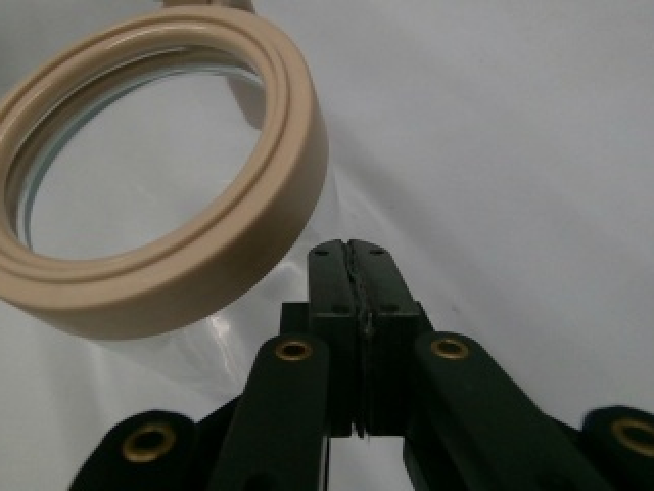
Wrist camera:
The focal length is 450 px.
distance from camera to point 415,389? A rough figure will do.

Around 7 cm.

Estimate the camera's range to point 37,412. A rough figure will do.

Close to 16 cm.

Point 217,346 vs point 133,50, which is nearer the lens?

Going with point 133,50.

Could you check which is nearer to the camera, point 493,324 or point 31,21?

Point 493,324 is nearer.

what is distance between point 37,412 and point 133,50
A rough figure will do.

My estimate is 14 cm.

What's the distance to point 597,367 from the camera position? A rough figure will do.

Roughly 14 cm.

